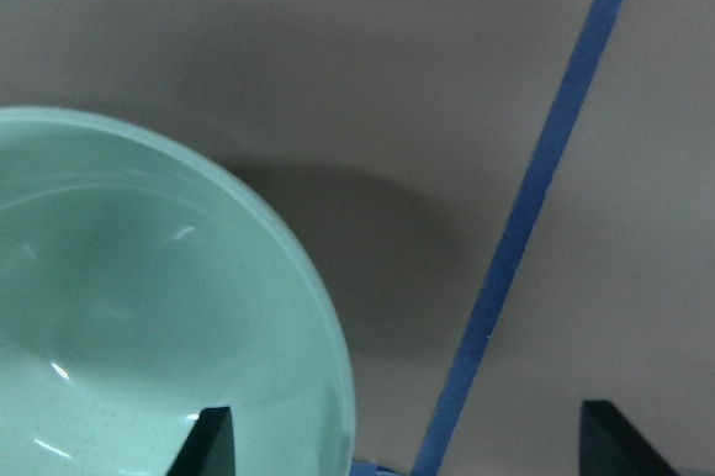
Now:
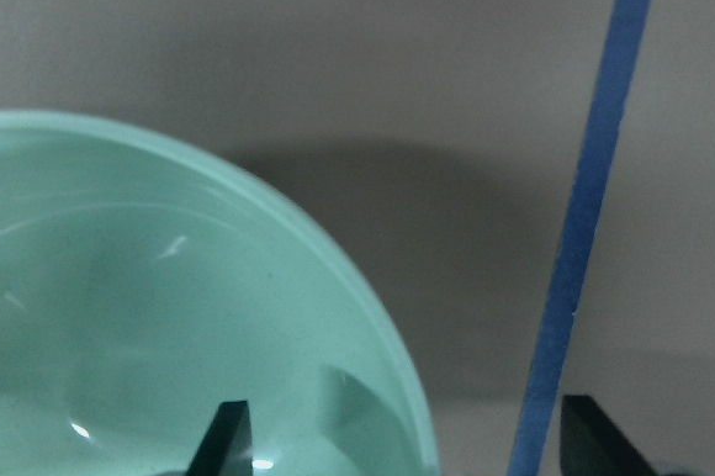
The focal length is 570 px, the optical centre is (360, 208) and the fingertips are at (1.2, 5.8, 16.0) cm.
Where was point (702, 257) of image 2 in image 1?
[604, 297]
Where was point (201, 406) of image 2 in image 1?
[164, 365]
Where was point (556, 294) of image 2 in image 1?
[476, 318]
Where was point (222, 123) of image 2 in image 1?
[224, 130]
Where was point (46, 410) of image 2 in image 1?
[31, 349]
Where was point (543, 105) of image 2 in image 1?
[491, 154]
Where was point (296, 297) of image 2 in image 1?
[260, 288]
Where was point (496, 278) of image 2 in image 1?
[429, 296]
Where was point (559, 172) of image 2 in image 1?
[495, 214]
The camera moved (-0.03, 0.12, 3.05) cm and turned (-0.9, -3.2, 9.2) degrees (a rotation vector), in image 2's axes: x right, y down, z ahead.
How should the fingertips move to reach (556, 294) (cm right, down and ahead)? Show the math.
In image 1: (476, 318)
Lens distortion: small
Without the rotation = (476, 318) rotated by (0.9, 3.2, -9.2) degrees = (525, 288)
Shift in x = 525 − 556 = -31 px
Pixels from centre = 525 − 360 = 165 px
Depth = (focal length × move right − pixels from centre × move ahead) ÷ shift = (570 × (-0.03) − 165 × 3.05) ÷ (-31) = (-17.1 − 503.25) ÷ (-31) = -520.35 ÷ (-31) = 16.8 cm
Right of the camera = (x − centre x) × depth ÷ focal length = (556 − 360) × 16.8 ÷ 570 = 5.8 cm
Down from the camera = (y − centre y) × depth ÷ focal length = (294 − 208) × 16.8 ÷ 570 = 2.5 cm
From the fingertips = (right, down, depth) − fingertips = (5.8, 2.5, 16.8) − (1.2, 5.8, 16.0) = (4.6, -3.3, 0.8) cm
If I closed now, would that point be between the fingertips? no
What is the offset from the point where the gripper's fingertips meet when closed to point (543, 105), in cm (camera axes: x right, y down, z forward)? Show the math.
In image 1: (491, 154)
Lens distortion: small
Without the rotation = (491, 154) rotated by (0.9, 3.2, -9.2) degrees = (514, 121)
Shift in x = 514 − 543 = -29 px
Pixels from centre = 514 − 360 = 154 px
Depth = (focal length × move right − pixels from centre × move ahead) ÷ shift = (570 × (-0.03) − 154 × 3.05) ÷ (-29) = (-17.1 − 469.7) ÷ (-29) = -486.8 ÷ (-29) = 16.8 cm
Right of the camera = (x − centre x) × depth ÷ focal length = (543 − 360) × 16.8 ÷ 570 = 5.4 cm
Down from the camera = (y − centre y) × depth ÷ focal length = (105 − 208) × 16.8 ÷ 570 = -3.0 cm
From the fingertips = (right, down, depth) − fingertips = (5.4, -3.0, 16.8) − (1.2, 5.8, 16.0) = (4.2, -8.8, 0.8) cm
If I closed now, would that point be between the fingertips? no
